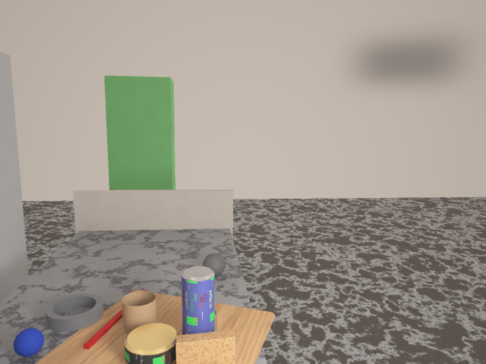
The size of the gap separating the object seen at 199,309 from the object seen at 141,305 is 7.0 cm.
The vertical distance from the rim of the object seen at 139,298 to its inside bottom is 4.9 cm.
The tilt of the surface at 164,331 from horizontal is 0°.
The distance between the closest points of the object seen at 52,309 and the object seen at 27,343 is 4.6 cm.
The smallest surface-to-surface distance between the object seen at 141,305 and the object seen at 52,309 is 5.7 cm.
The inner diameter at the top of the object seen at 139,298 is 5.8 cm.
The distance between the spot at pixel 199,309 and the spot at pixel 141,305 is 17.3 cm.
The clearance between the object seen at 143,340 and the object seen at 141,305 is 2.0 cm.
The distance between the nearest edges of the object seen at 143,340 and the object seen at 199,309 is 0.6 cm.
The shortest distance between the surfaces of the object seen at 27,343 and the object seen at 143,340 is 13.3 cm.
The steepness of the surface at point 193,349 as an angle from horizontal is 90°.
